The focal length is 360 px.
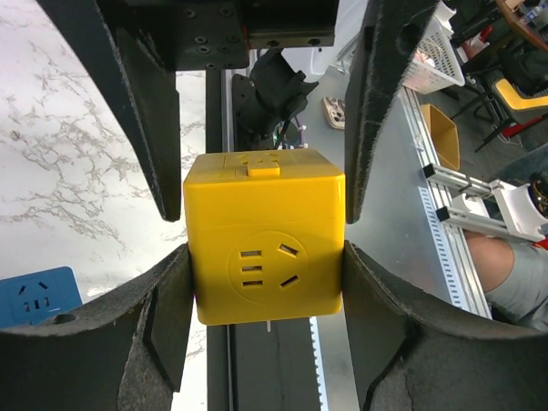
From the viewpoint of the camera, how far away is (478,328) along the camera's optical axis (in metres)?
0.063

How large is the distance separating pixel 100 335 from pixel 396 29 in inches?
4.66

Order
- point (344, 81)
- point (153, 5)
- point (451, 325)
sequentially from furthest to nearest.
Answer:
point (344, 81) > point (153, 5) > point (451, 325)

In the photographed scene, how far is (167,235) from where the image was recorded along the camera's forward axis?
0.442 metres

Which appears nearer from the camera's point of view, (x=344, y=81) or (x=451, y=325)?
(x=451, y=325)

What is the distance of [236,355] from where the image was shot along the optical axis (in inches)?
16.62

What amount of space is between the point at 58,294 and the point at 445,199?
80.8 centimetres

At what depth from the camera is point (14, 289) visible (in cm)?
26.3

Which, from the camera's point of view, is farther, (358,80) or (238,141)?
(238,141)

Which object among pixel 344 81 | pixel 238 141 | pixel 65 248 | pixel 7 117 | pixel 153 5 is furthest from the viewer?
pixel 344 81

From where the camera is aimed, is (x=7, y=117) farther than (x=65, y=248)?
Yes

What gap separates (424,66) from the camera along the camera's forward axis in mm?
924

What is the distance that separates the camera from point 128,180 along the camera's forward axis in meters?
0.445

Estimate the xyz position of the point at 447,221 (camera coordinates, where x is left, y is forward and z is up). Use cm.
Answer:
(-38.0, 77.8, -3.5)

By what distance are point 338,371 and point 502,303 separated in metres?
0.658

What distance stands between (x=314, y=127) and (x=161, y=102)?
1.830 ft

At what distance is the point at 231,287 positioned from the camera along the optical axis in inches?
5.34

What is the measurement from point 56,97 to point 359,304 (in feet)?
1.547

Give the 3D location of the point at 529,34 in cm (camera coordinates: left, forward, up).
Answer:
(-203.1, 281.7, 136.5)

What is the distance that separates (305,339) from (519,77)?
3.682m

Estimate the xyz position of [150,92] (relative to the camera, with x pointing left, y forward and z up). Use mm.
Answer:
(51, 146, 47)

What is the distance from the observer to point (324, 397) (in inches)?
18.03

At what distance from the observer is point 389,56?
12.0cm
